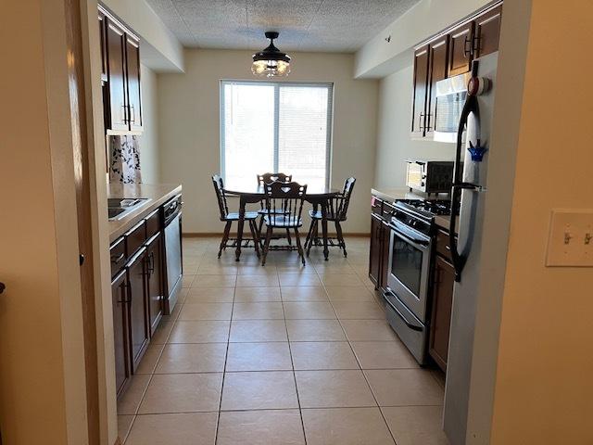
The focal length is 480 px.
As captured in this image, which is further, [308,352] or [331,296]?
[331,296]

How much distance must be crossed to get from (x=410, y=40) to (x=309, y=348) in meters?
2.70

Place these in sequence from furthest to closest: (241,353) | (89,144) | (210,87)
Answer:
(210,87)
(241,353)
(89,144)

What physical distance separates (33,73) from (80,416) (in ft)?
3.20

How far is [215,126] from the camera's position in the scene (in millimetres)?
6348

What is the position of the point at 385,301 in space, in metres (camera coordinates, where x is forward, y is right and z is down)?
(3.51, 0.65, 0.57)

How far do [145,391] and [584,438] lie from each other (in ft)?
6.67

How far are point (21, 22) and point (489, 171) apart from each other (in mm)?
1170

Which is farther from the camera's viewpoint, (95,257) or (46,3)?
(95,257)

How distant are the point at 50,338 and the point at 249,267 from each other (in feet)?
12.3

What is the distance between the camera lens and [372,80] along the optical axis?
636 cm

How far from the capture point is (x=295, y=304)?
3.91 metres

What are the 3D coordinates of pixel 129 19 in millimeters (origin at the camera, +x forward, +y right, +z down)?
(3521, -1215, -1478)

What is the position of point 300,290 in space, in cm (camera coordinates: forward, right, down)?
(428, 4, 60)

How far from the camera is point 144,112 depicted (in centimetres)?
540

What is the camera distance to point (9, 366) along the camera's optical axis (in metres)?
1.30

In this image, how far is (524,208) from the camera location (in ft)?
3.41

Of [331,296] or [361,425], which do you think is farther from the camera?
[331,296]

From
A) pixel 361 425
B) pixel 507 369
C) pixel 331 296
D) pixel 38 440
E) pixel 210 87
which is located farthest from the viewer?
pixel 210 87

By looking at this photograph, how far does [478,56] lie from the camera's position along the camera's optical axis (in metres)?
2.78

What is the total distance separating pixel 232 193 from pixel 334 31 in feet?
6.50

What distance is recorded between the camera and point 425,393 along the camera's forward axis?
2.55 metres

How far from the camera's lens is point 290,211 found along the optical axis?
5535 millimetres
